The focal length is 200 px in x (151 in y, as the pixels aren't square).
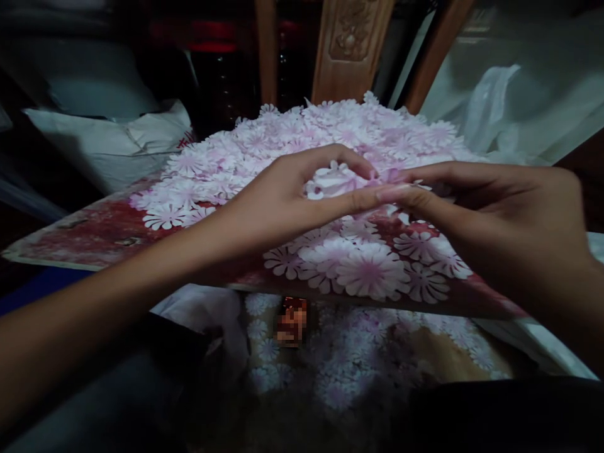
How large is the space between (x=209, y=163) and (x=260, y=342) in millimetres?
593

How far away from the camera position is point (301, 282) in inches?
7.76

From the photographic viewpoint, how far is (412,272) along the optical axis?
0.683ft

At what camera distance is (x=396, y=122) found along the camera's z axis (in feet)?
1.316

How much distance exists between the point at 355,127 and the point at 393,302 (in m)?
0.397

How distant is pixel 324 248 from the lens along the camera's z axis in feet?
0.691

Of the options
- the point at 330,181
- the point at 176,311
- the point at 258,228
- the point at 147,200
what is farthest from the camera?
the point at 176,311

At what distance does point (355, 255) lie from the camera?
0.641 ft

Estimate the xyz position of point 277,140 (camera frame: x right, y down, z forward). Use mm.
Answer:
(-51, -233, 400)

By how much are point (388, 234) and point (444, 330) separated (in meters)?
0.583

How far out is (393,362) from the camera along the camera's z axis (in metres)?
0.510

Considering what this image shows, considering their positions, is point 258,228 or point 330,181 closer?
point 258,228

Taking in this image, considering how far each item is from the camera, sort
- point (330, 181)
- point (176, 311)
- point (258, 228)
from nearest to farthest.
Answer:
point (258, 228)
point (330, 181)
point (176, 311)

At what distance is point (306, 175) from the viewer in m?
0.129

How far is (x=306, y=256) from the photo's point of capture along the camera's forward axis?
21.4 cm

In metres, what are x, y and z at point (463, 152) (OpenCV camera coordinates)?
(0.332, -0.201, 0.410)

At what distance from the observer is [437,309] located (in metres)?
0.191

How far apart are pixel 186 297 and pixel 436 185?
0.702 metres

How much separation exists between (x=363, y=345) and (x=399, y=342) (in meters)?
0.109

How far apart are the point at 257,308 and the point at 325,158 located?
2.049ft

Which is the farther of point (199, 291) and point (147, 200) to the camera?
point (199, 291)

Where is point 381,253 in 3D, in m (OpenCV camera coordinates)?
(0.080, 0.037, 0.201)

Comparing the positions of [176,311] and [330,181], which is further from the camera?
[176,311]
